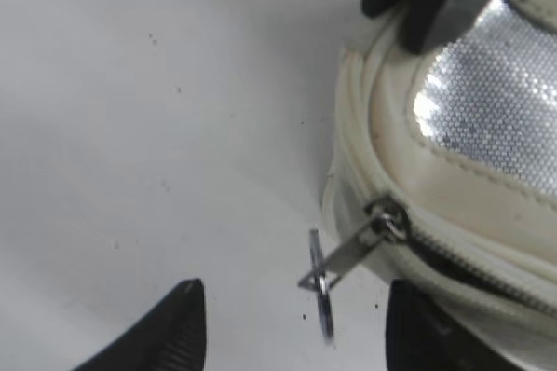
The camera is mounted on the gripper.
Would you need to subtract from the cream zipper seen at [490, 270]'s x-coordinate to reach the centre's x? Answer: Yes.
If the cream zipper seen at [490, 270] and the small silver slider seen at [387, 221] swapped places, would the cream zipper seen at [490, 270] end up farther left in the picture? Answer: Yes.
